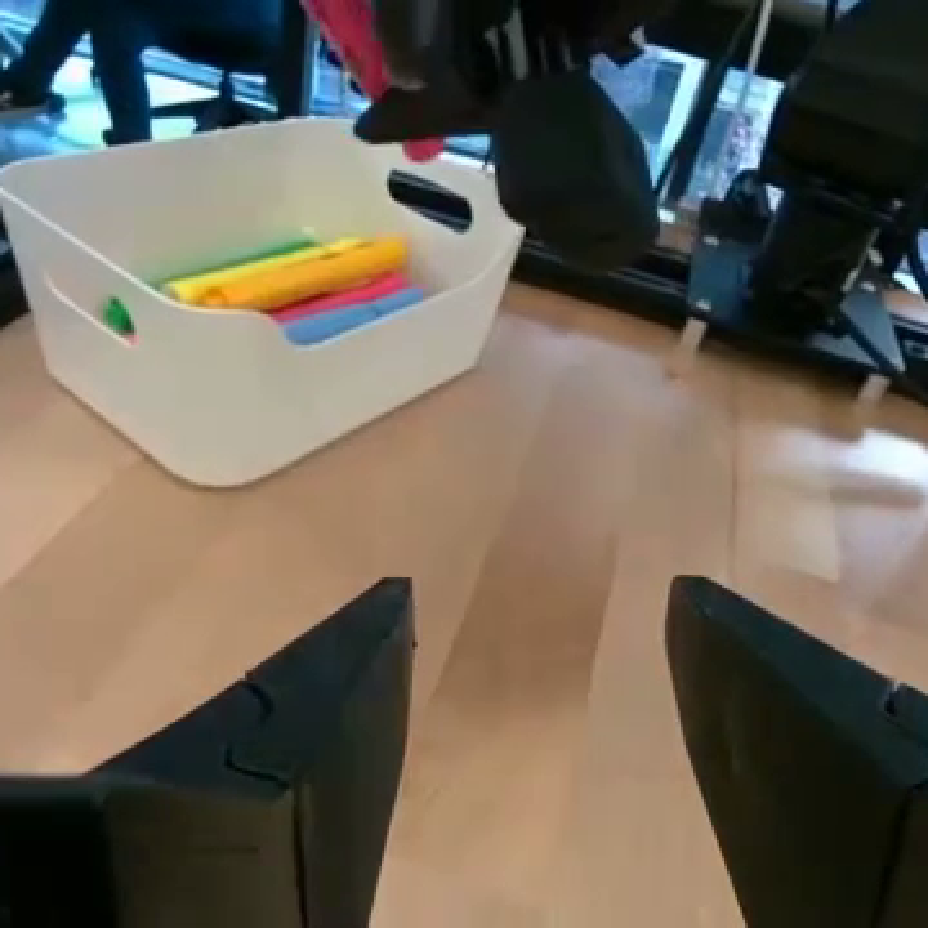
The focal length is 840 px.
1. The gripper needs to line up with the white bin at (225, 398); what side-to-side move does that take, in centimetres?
9.6 centimetres to the left
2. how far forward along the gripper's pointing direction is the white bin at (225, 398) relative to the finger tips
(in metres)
0.183 metres
